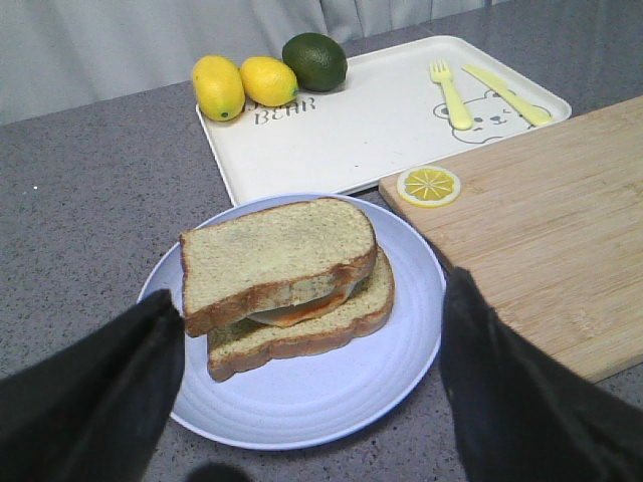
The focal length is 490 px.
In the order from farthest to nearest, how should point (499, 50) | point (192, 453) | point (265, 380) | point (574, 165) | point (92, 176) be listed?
1. point (499, 50)
2. point (92, 176)
3. point (574, 165)
4. point (265, 380)
5. point (192, 453)

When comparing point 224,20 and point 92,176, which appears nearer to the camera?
point 92,176

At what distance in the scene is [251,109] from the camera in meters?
0.62

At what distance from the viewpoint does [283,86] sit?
1.943 feet

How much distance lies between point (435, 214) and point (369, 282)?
0.327ft

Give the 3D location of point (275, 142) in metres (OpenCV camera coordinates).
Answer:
(-0.053, -0.088, 0.562)

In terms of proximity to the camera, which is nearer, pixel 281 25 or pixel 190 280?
pixel 190 280

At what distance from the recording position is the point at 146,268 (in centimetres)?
43.5

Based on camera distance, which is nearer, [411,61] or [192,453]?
[192,453]

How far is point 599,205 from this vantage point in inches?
16.23

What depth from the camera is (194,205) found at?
495 mm

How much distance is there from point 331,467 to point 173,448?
0.331 ft

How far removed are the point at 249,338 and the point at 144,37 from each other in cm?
49.0

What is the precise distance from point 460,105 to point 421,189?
170 mm

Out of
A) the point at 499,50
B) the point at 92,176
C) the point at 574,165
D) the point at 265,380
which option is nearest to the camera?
the point at 265,380

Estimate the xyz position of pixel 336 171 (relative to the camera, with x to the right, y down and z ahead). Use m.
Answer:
(0.014, -0.049, 0.508)

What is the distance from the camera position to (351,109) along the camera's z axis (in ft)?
1.96

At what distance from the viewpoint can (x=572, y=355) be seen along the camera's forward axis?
31.4cm

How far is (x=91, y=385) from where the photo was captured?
0.247ft

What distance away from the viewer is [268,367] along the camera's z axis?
0.34m

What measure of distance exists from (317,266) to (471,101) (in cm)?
35.5

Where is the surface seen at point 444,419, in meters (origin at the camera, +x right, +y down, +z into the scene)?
(0.077, 0.126, 0.311)

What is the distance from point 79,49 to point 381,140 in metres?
0.41
